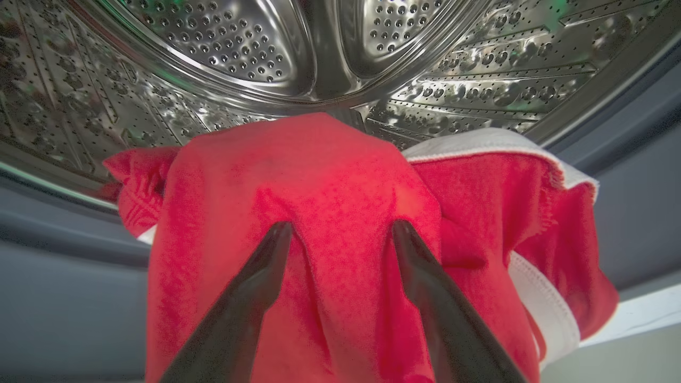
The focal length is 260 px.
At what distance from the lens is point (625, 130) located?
210 mm

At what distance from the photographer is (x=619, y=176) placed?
221mm

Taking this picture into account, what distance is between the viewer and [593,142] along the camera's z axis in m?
0.228

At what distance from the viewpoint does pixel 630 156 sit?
0.214 metres

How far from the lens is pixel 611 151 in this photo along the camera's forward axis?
0.734 ft
